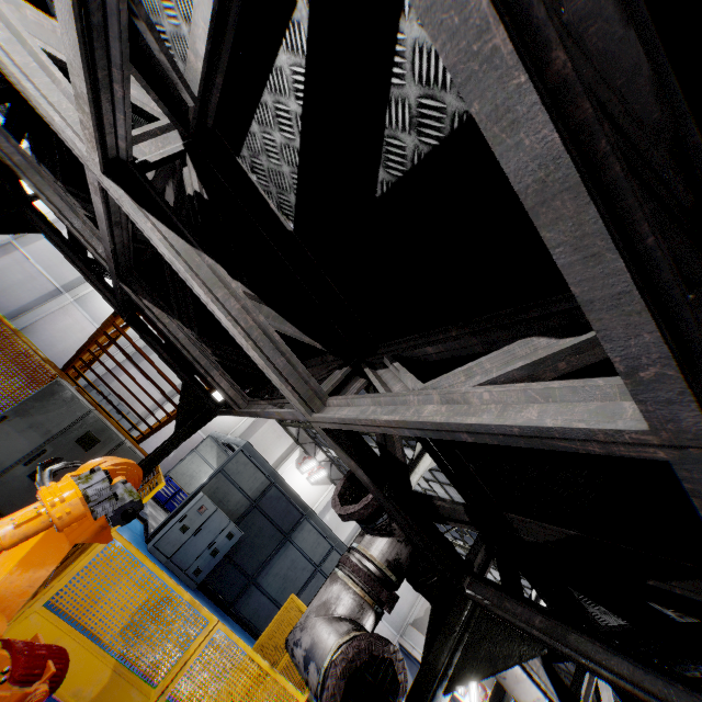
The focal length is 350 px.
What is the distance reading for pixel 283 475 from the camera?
24047mm

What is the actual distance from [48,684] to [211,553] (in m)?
11.1

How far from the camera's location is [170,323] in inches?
156

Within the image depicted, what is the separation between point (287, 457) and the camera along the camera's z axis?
24.2 m

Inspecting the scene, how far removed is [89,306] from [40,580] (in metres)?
22.2

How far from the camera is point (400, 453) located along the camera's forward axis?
2.79 meters

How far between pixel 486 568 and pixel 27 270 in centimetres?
2495

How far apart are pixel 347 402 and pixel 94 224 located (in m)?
5.53

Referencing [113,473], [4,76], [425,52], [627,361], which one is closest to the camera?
[627,361]

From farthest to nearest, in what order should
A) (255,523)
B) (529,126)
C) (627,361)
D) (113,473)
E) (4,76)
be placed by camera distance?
(255,523) → (4,76) → (113,473) → (627,361) → (529,126)

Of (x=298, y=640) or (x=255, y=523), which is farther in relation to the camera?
(x=255, y=523)

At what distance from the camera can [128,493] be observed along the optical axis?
227 cm

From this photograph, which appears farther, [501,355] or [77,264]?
[77,264]

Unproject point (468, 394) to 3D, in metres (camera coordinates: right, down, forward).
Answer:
(0.47, 0.17, 1.41)

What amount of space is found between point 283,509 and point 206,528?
308 centimetres

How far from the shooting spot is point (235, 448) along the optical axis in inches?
631

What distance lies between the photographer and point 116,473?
2.35m

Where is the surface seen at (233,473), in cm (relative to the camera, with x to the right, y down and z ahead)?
(-452, 469, 1346)

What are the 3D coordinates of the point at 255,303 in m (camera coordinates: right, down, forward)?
(-0.65, -0.32, 2.38)

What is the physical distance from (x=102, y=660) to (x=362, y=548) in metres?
4.16

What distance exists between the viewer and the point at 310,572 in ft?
47.3

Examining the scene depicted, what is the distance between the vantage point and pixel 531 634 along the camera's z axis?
238cm

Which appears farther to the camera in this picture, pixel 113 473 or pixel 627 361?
pixel 113 473
